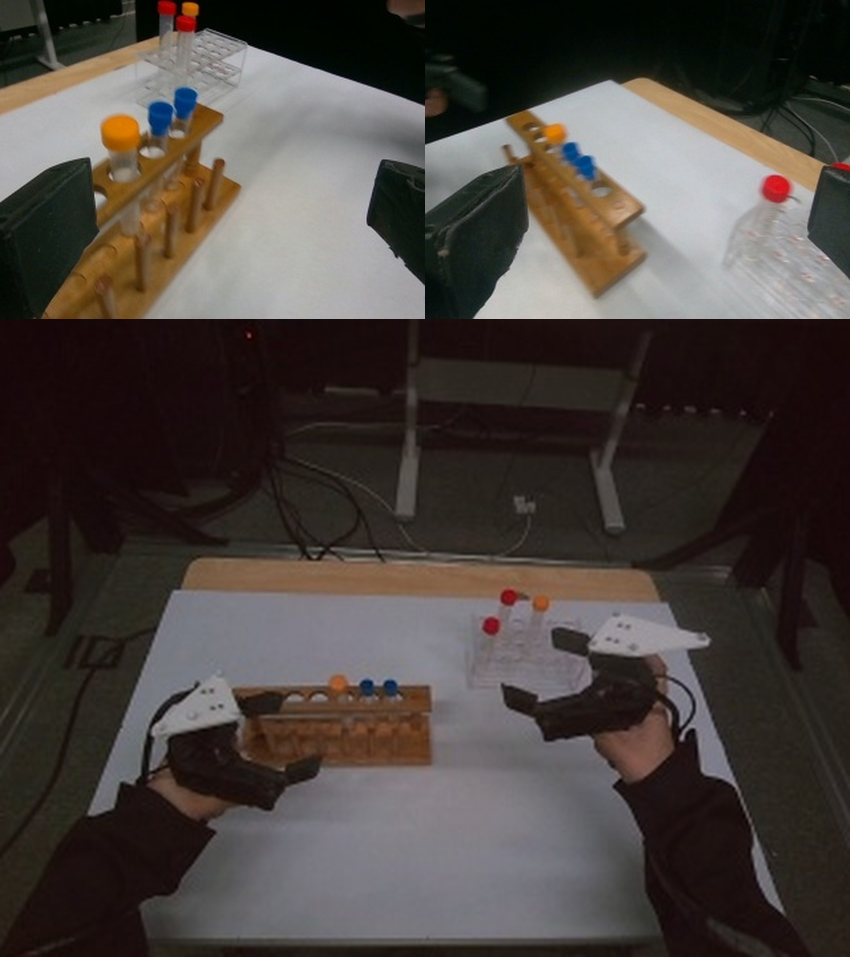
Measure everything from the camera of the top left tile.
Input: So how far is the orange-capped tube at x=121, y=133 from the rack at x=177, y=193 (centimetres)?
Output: 12.9 centimetres
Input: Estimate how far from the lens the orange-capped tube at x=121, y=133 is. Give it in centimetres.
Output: 15.5 centimetres
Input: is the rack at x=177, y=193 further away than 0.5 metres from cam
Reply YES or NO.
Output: NO
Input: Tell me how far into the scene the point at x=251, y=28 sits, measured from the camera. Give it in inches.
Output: 42.1 inches
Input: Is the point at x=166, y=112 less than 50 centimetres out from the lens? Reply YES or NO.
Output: YES
